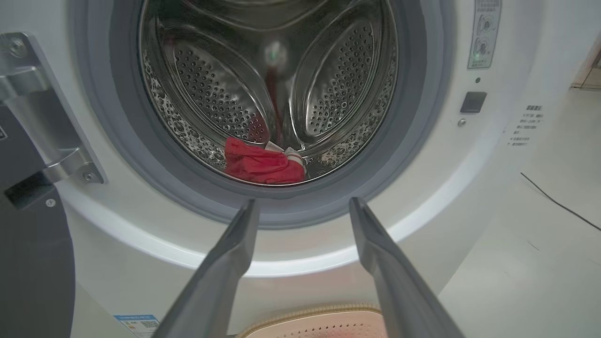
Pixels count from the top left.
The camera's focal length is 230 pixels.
### Tell me how far into the scene the red cloth sits, measured from the camera.
334 millimetres

### Can you estimate how wide the red cloth actually is?
50 millimetres

### Roughly how long would you say the red cloth is?
123 millimetres

